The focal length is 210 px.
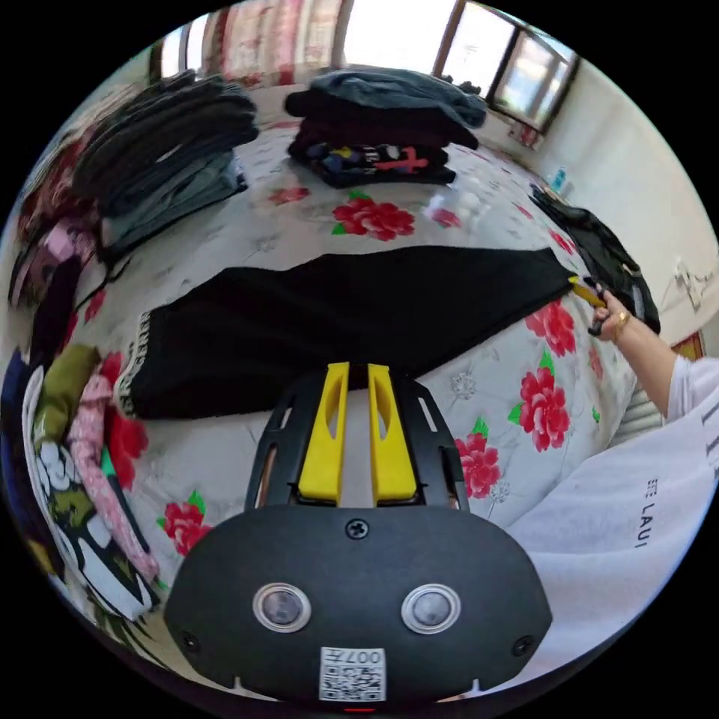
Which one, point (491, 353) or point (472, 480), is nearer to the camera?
point (472, 480)

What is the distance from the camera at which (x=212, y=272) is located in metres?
0.24

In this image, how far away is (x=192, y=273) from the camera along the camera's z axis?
233mm

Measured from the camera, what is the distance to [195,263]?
240 mm

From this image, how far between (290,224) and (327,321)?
0.20 meters

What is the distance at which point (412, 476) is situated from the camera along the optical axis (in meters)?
0.07

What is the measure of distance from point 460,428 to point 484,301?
0.19m

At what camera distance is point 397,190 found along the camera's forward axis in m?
0.36

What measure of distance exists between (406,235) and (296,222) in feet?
0.60

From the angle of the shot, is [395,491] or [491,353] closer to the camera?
[395,491]

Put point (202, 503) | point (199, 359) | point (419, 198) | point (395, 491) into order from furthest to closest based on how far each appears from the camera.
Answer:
1. point (419, 198)
2. point (199, 359)
3. point (202, 503)
4. point (395, 491)

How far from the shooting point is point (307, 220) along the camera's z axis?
0.957ft

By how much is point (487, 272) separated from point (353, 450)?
1.141 ft

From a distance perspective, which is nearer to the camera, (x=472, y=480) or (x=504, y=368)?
(x=472, y=480)

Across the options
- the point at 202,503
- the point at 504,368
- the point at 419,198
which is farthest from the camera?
the point at 419,198

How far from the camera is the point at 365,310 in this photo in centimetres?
24.5

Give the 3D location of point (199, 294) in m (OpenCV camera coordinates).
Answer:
(-0.218, -0.094, 0.222)

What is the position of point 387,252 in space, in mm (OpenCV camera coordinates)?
(37, -166, 285)

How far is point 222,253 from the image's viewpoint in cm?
25.1

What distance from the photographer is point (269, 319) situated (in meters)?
0.22

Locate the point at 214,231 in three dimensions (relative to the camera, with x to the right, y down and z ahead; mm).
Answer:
(-256, -232, 266)

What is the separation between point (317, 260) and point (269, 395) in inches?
7.41

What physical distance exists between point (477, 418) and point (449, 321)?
0.13 m
